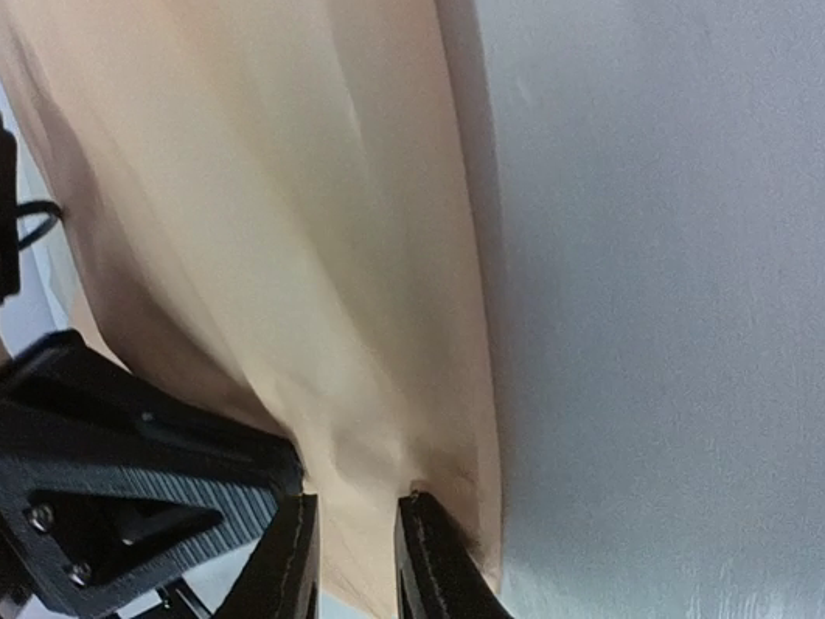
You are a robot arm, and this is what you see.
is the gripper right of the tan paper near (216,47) Yep
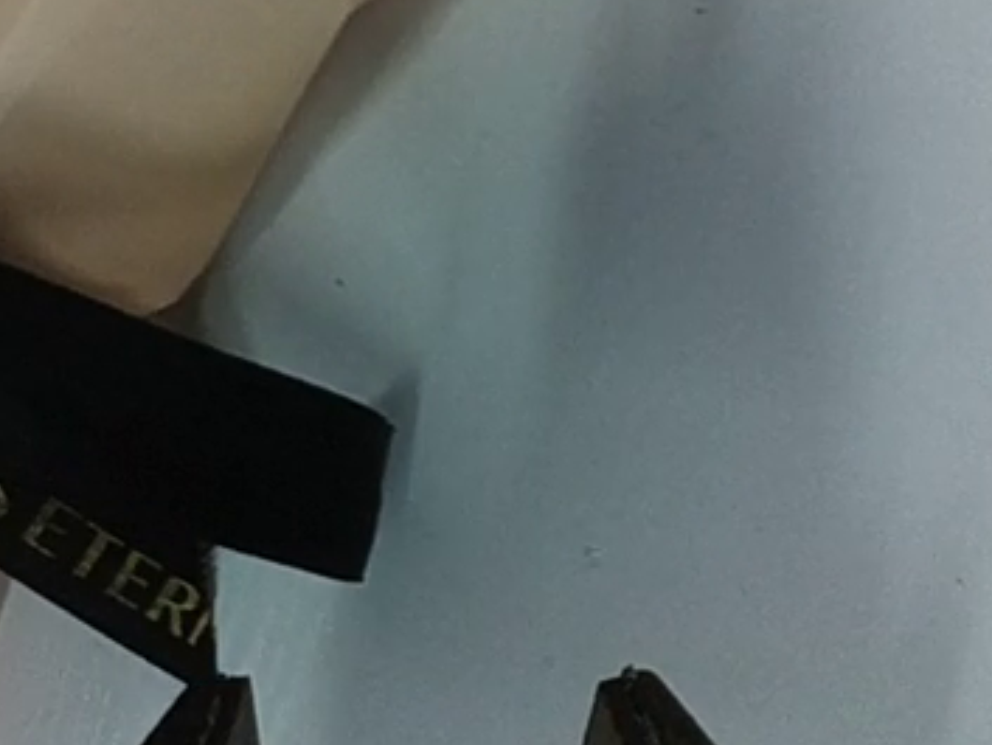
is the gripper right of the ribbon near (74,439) Yep
